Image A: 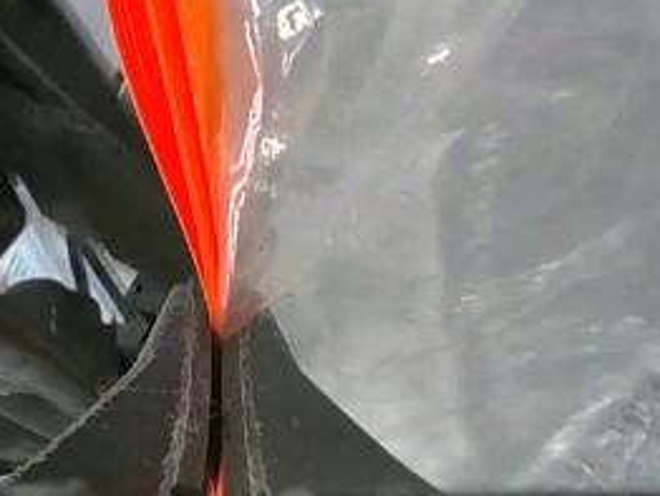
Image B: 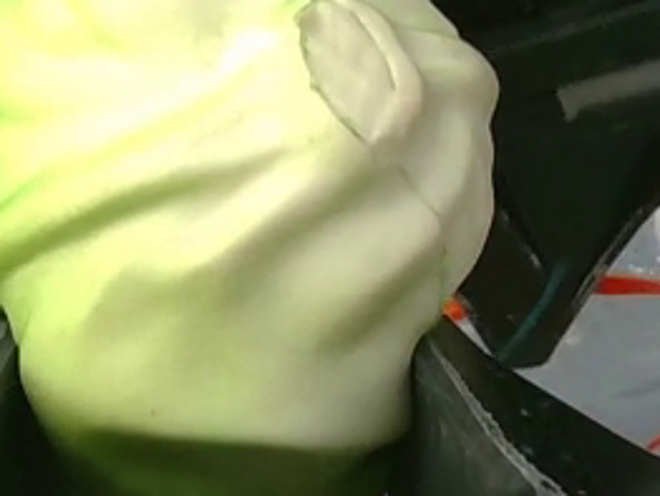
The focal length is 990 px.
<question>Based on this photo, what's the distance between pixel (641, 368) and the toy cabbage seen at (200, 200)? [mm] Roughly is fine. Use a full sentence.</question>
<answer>The Euclidean distance from pixel (641, 368) to the toy cabbage seen at (200, 200) measures 372 mm.</answer>
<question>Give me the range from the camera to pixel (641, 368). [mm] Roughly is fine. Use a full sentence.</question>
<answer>Pixel (641, 368) lies at roughly 436 mm from the camera.</answer>
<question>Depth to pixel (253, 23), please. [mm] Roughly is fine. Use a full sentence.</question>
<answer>Pixel (253, 23) is at a depth of 101 mm.</answer>
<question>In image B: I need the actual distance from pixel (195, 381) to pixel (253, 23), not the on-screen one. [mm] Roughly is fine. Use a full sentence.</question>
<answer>From pixel (195, 381) to pixel (253, 23) it is 37 mm.</answer>
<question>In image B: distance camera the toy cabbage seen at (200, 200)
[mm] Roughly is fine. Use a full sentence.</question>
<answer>Seen from the camera, the toy cabbage seen at (200, 200) lies at a depth of 97 mm.</answer>
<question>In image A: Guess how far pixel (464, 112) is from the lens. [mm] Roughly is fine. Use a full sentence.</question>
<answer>From the lens, pixel (464, 112) is about 431 mm away.</answer>
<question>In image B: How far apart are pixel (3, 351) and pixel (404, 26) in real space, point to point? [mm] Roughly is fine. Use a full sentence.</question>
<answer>The segment joining pixel (3, 351) and pixel (404, 26) has a length of 60 mm.</answer>
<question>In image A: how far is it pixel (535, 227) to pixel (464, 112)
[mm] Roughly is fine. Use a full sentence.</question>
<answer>distance from pixel (535, 227) to pixel (464, 112) is roughly 59 mm</answer>
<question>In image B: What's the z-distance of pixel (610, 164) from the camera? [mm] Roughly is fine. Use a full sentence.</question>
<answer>The camera sees pixel (610, 164) at a depth of 212 mm.</answer>
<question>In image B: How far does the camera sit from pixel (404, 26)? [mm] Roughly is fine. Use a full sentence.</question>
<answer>The z-distance from the camera to pixel (404, 26) is 115 mm.</answer>
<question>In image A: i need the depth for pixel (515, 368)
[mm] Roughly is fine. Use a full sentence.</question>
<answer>Along the camera's viewing axis, pixel (515, 368) is 412 mm out.</answer>
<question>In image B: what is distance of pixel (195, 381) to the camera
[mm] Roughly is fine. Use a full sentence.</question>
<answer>The estimated depth of pixel (195, 381) from the camera is 101 mm.</answer>
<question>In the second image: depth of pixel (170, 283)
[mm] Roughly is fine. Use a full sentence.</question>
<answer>From the lens, pixel (170, 283) is about 97 mm away.</answer>
